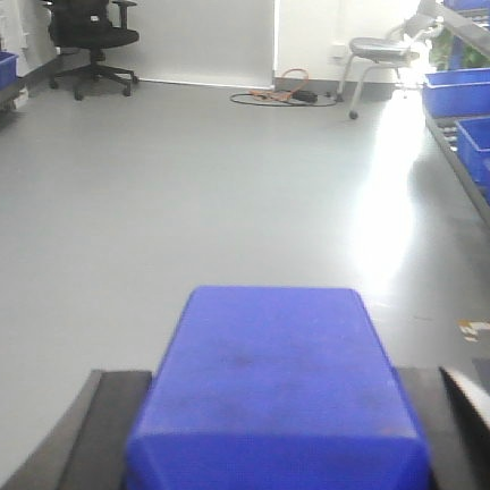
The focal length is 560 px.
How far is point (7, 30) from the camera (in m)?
3.51
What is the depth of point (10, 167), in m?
2.74
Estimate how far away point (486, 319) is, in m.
1.82
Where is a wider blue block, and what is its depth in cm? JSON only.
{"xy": [276, 433], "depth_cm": 7.7}
